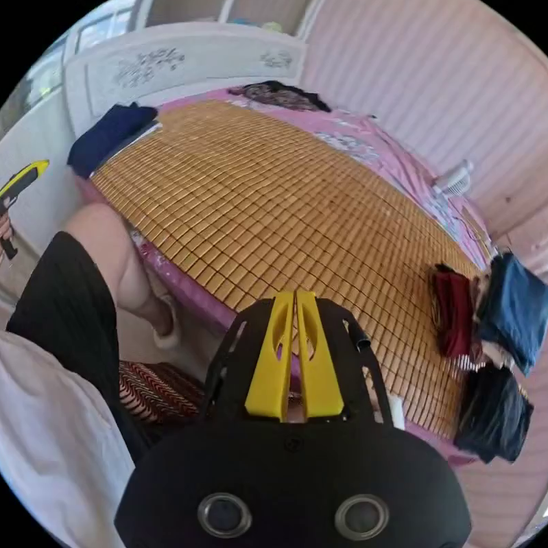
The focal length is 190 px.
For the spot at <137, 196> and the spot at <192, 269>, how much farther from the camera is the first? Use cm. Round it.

Roughly 6 cm.

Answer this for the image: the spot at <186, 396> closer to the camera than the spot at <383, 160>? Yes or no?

Yes.

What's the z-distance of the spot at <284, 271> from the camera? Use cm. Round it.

The spot at <284, 271> sits about 40 cm away.

